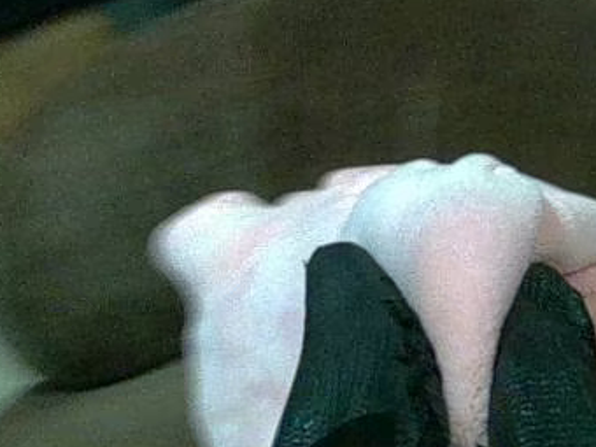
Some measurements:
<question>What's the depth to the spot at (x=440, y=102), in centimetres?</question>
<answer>~58.6 cm</answer>
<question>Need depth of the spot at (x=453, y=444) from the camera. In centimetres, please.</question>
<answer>~6.1 cm</answer>
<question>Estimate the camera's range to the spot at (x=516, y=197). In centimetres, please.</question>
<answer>~7.8 cm</answer>
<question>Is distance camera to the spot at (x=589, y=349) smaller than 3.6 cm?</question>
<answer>no</answer>
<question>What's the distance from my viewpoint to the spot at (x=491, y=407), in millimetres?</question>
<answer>~62 mm</answer>
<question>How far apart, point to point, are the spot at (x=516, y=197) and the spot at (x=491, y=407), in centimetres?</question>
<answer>~2.6 cm</answer>
